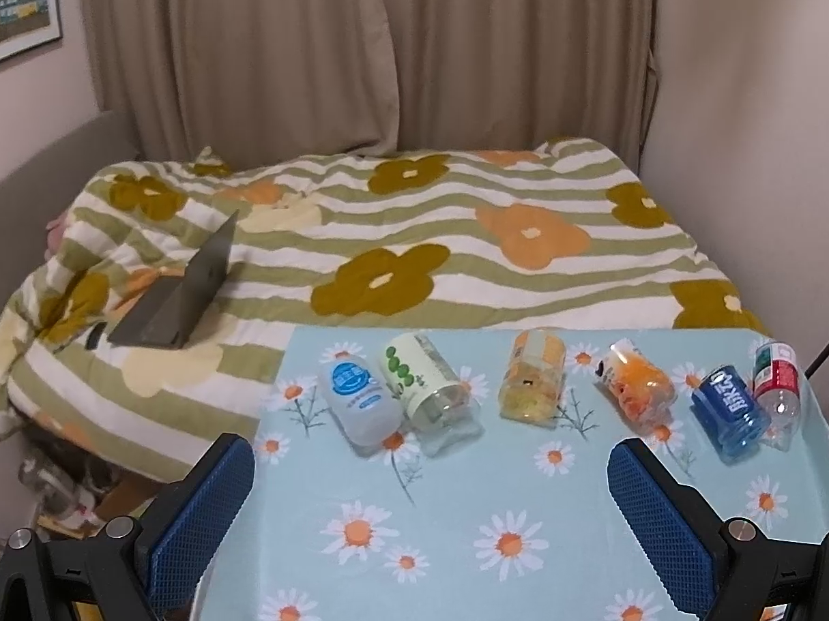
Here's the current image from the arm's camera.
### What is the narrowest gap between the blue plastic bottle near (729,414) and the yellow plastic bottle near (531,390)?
15.2cm

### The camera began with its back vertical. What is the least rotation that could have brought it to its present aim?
41 degrees

